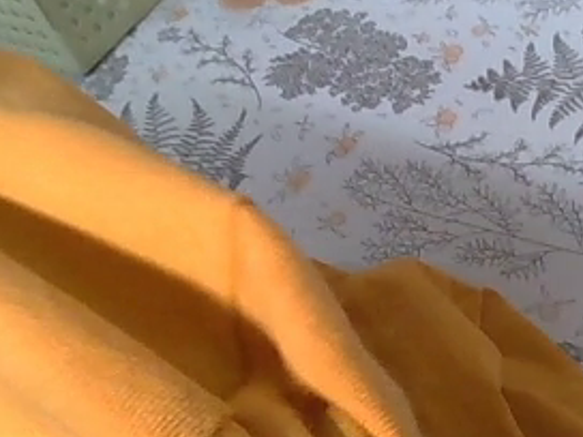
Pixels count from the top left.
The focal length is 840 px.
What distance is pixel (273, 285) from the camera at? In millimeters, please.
99 mm

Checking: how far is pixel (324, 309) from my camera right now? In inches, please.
3.8 in

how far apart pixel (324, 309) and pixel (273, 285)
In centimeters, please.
0.7 cm

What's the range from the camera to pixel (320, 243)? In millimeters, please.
466 mm

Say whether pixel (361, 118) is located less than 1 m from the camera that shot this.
yes

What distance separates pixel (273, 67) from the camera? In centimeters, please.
57.2 cm

